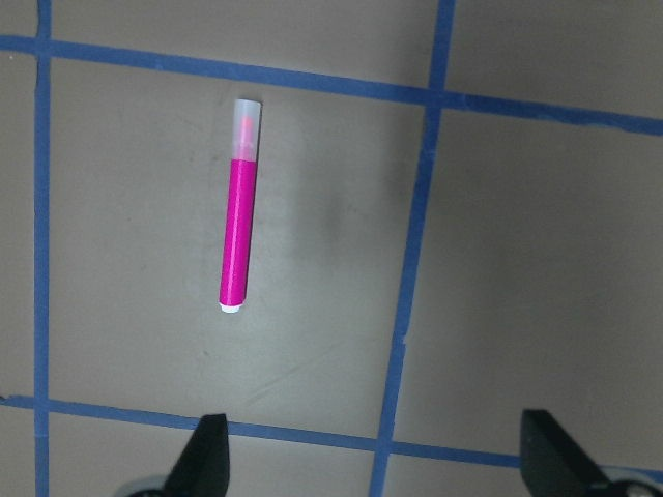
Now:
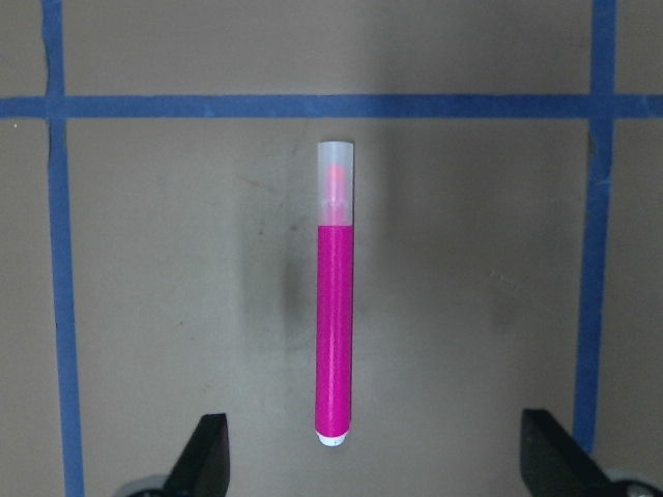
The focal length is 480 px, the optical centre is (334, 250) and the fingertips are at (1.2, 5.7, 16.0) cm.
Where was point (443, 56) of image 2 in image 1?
[330, 47]
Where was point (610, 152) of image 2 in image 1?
[437, 132]
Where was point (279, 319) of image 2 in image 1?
[199, 223]
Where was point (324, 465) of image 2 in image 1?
[223, 327]
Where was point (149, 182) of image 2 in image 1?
[111, 113]
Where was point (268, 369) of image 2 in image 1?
[189, 257]
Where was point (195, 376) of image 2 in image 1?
[136, 258]
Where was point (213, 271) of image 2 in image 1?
[155, 184]
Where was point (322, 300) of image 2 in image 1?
[230, 210]
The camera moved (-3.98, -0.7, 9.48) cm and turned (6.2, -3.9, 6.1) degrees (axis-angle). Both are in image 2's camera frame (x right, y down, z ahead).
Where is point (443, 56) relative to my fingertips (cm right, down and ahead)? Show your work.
In image 1: (330, 47)
Lens distortion: small
Without the rotation = (330, 47) rotated by (-6.2, 3.9, -6.1) degrees = (344, 105)
Shift in x = 344 - 443 = -99 px
Pixels from centre = 344 - 334 = 10 px
Depth = (focal length * move right - pixels from centre * move ahead) / shift = (480 * (-3.98) - 10 * 9.48) / (-99) = (-1910.4 - 94.8) / (-99) = -2005.2 / (-99) = 20.3 cm
Right of the camera = (x - centre x) * depth / focal length = (443 - 334) * 20.3 / 480 = 4.6 cm
Down from the camera = (y - centre y) * depth / focal length = (56 - 250) * 20.3 / 480 = -8.2 cm
Offset = (right, down, depth) - fingertips = (4.6, -8.2, 20.3) - (1.2, 5.7, 16.0) = (3.4, -13.9, 4.3) cm
Between the fingers? no
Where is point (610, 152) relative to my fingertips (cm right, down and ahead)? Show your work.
In image 1: (437, 132)
Lens distortion: small
Without the rotation = (437, 132) rotated by (-6.2, 3.9, -6.1) degrees = (459, 172)
Shift in x = 459 - 610 = -151 px
Pixels from centre = 459 - 334 = 125 px
Depth = (focal length * move right - pixels from centre * move ahead) / shift = (480 * (-3.98) - 125 * 9.48) / (-151) = (-1910.4 - 1185) / (-151) = -3095.4 / (-151) = 20.5 cm
Right of the camera = (x - centre x) * depth / focal length = (610 - 334) * 20.5 / 480 = 11.8 cm
Down from the camera = (y - centre y) * depth / focal length = (152 - 250) * 20.5 / 480 = -4.2 cm
Offset = (right, down, depth) - fingertips = (11.8, -4.2, 20.5) - (1.2, 5.7, 16.0) = (10.6, -9.9, 4.5) cm
Between the fingers? no
